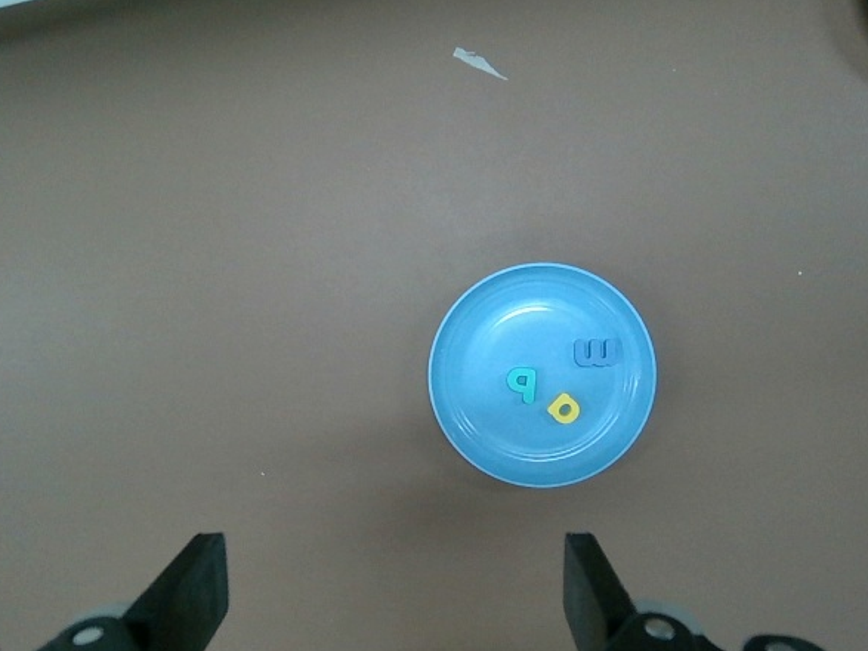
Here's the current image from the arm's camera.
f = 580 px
Q1. Looking down from my wrist, is the blue plate seen at (541, 360) off to my left?
A1. no

Q2. How much more must the gripper move forward for its fingers to be level with the blue plate seen at (541, 360)? Measure in millimeters. Roughly is fine. Just the number.
A2. 356

